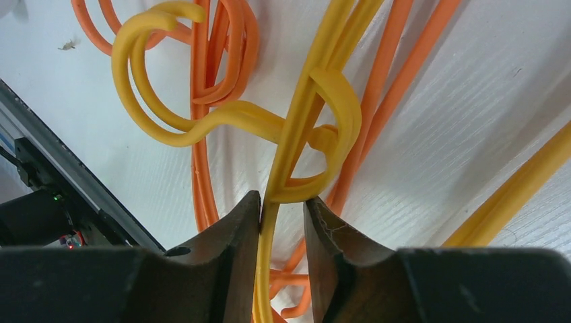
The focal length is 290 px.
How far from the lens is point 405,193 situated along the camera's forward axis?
14.6cm

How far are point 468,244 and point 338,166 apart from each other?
2.75 inches

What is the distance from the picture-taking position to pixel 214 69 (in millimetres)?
152

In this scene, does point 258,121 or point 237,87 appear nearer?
point 258,121

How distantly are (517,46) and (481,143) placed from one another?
0.038m

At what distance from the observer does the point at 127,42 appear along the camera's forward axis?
0.412ft

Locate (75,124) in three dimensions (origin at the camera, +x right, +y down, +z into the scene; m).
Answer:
(-0.208, -0.038, 0.287)

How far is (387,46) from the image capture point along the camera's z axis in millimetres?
122

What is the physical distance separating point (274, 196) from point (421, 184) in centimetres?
7.2

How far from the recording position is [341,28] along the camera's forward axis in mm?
99

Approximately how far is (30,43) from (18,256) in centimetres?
34.1

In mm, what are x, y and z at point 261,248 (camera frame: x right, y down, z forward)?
(-11, 42, 141)

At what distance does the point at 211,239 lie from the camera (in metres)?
0.085

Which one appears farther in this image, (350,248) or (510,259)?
(350,248)

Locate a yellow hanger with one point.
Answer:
(291,144)

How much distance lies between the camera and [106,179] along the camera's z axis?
0.974 ft

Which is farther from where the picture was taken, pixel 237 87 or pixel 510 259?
pixel 237 87

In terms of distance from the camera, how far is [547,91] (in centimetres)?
10.6
